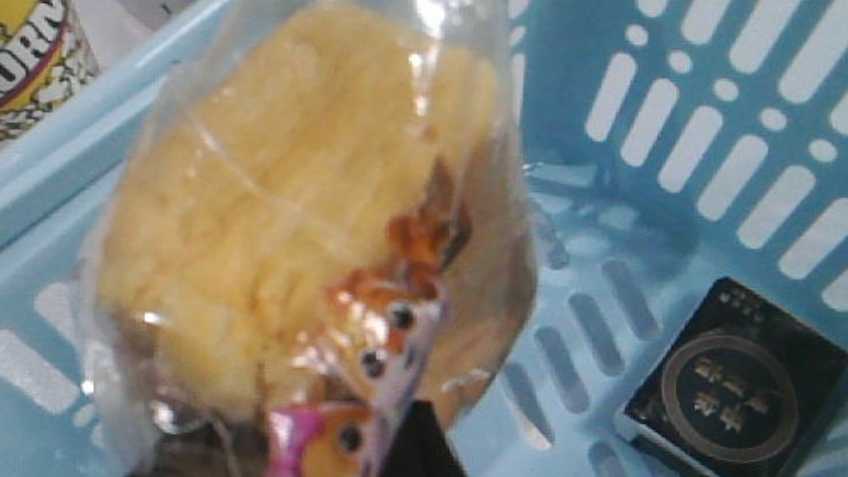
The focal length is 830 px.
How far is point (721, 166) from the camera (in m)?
0.324
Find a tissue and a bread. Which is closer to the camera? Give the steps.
Tissue: pixel (736, 392), depth ≈ 30.9 cm
Bread: pixel (297, 256), depth ≈ 9.2 cm
Depths: 9.2 < 30.9
Closer: bread
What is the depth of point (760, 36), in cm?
27.6
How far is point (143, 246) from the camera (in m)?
0.097
